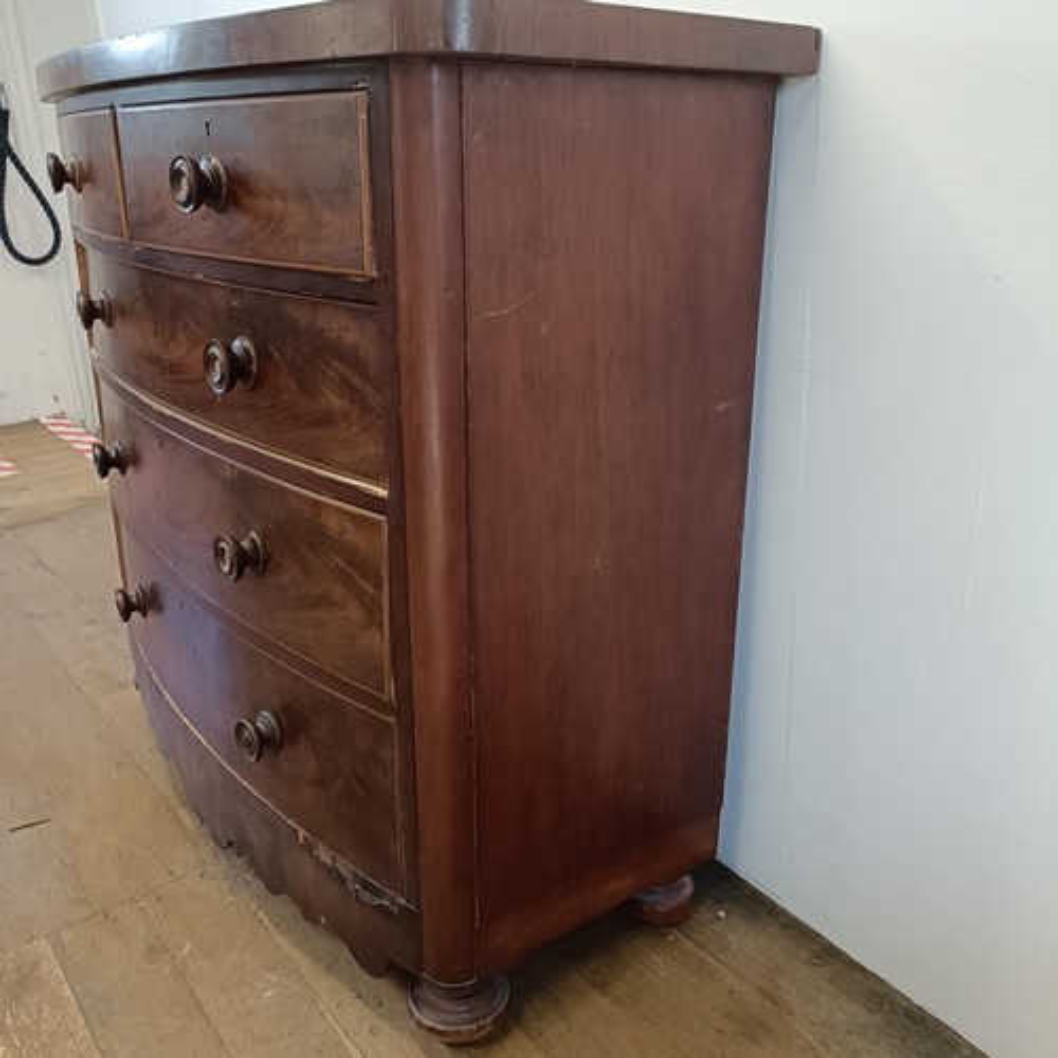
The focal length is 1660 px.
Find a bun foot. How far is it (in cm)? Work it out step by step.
Position in the image: (460, 1008)
Endpoints: (411, 1012), (506, 1001)
Span in the image = sqrt((506 - 411)**2 + (1012 - 1001)**2) = 96 px
True span ~ 10.0 cm
Distance from the camera = focal length * true span / span in the image = 1660 * 10.0 / 96 = 172.9 cm
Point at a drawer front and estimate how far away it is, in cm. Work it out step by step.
Position in the image: (305, 718)
Endpoints: (119, 527), (403, 887)
Span in the image = sqrt((403 - 119)**2 + (887 - 527)**2) = 459 px
True span ~ 48.4 cm
Distance from the camera = focal length * true span / span in the image = 1660 * 48.4 / 459 = 175.0 cm
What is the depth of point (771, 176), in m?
1.682
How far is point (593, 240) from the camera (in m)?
1.539
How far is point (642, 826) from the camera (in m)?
1.814
